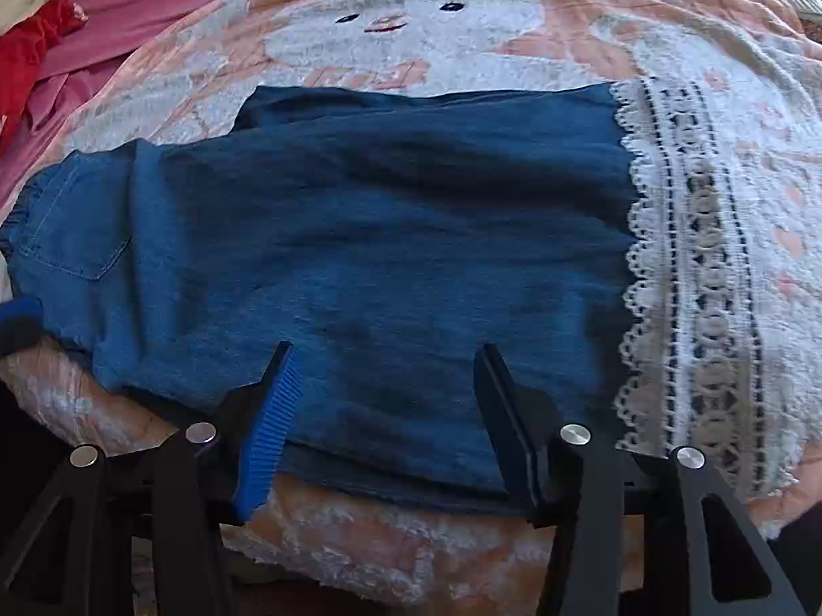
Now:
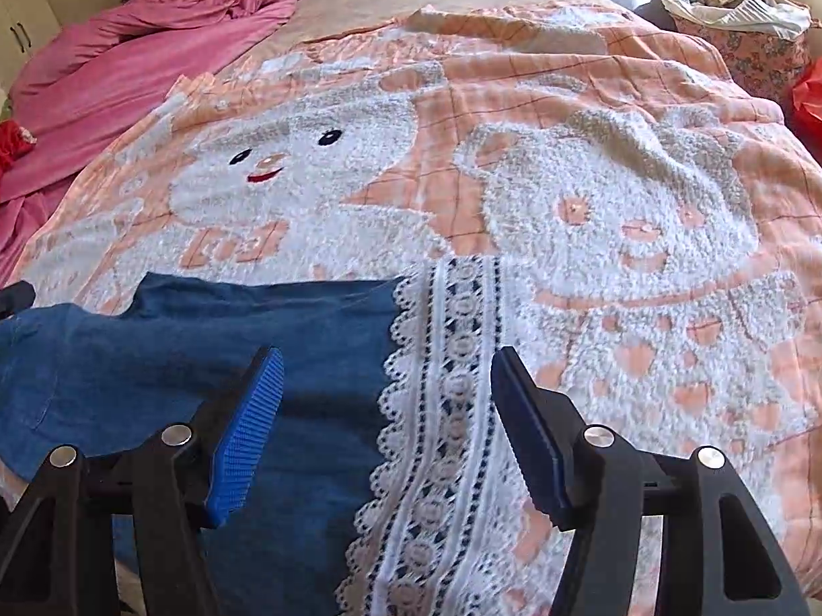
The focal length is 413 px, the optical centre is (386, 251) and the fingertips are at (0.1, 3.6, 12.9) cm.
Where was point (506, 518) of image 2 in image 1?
[773, 281]
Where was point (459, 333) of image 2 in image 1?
[683, 126]
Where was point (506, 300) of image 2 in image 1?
[711, 109]
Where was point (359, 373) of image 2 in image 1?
[600, 147]
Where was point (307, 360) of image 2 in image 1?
[533, 132]
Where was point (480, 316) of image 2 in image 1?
[696, 115]
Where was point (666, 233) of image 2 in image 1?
[784, 116]
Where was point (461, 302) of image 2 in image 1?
[677, 103]
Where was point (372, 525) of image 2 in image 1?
[651, 304]
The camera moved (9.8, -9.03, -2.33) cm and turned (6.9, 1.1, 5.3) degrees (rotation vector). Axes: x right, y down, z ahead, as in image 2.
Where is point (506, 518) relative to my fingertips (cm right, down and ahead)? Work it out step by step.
Same point in image 1: (773, 281)
Lens distortion: too large to triangulate
Estimated depth ≈ 13.0 cm
Right of the camera ≈ 4.6 cm
Down from the camera ≈ 10.3 cm
From the fingertips = (right, down, depth) − fingertips = (4.6, 10.3, 13.0) − (0.1, 3.6, 12.9) = (4.5, 6.7, 0.1) cm
Is that point where the fingertips would close? no
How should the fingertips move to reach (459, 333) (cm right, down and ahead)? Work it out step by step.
Same point in image 1: (683, 126)
Lens distortion: too large to triangulate
Estimated depth ≈ 18.4 cm
Right of the camera ≈ 3.3 cm
Down from the camera ≈ 3.8 cm
From the fingertips = (right, down, depth) − fingertips = (3.3, 3.8, 18.4) − (0.1, 3.6, 12.9) = (3.2, 0.2, 5.5) cm
Is that point where the fingertips would close? no
